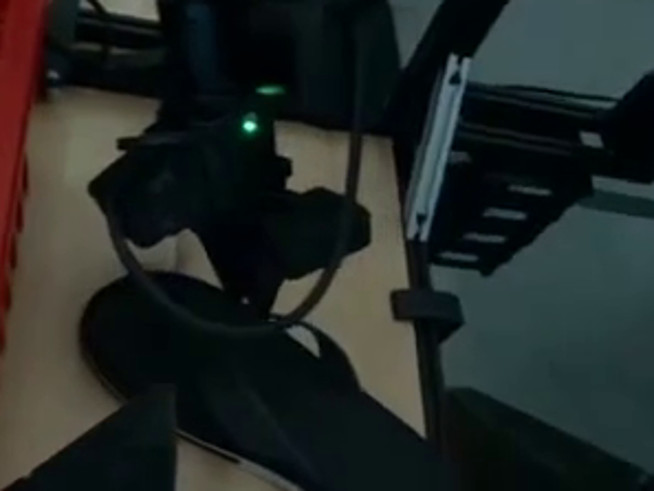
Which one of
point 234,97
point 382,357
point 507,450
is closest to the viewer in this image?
point 507,450

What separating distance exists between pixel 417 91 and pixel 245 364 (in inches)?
12.06

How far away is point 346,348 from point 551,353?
4.909 ft

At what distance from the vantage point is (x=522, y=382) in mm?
1847

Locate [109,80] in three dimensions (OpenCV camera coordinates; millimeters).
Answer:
(-186, -140, 600)

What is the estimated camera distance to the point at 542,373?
188.2 centimetres

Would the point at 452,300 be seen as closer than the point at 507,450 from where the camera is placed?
No

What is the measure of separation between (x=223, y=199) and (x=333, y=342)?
0.515ft

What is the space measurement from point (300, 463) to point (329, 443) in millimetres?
26

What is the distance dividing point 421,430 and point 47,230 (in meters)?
0.323

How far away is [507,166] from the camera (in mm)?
730

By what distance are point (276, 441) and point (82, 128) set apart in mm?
309

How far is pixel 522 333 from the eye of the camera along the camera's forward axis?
193.2cm

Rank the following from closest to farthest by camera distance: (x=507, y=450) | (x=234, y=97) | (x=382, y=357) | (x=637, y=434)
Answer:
(x=507, y=450) < (x=234, y=97) < (x=382, y=357) < (x=637, y=434)

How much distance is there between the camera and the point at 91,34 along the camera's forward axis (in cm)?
60.1

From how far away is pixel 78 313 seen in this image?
496mm

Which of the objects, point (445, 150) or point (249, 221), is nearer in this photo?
point (249, 221)

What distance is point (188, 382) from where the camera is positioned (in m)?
0.468

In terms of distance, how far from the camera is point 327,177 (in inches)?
25.53

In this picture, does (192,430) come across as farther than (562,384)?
No

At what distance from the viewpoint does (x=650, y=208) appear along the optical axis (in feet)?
7.806

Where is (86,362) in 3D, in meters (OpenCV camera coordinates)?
(-0.166, 0.081, 0.474)

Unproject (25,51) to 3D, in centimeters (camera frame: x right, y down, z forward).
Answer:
(-14.8, -9.5, 34.2)
